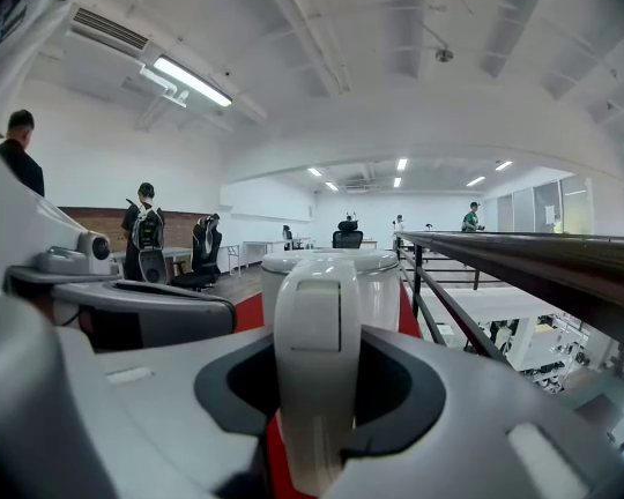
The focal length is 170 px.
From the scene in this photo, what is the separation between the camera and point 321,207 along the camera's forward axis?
18.101ft

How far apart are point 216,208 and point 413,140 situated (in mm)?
3787

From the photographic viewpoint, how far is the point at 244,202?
3.960 meters

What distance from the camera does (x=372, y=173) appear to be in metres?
4.729

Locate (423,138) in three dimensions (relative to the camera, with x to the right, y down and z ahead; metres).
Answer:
(1.529, -1.536, 1.853)

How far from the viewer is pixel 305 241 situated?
5.537 metres

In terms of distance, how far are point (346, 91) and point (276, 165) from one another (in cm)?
168.1

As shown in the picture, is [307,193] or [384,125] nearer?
[384,125]

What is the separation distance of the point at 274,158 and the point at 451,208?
510.3 cm

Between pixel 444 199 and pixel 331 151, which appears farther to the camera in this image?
pixel 444 199

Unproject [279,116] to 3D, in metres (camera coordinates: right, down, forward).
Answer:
(-0.624, -2.390, 2.618)

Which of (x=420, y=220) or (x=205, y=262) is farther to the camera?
(x=420, y=220)

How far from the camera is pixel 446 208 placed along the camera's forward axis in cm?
432.5

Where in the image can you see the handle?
(318, 339)

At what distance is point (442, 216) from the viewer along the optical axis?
4.428 metres

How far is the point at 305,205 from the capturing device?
19.554 ft

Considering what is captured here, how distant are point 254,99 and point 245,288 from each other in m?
3.133

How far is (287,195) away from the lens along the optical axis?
17.178ft
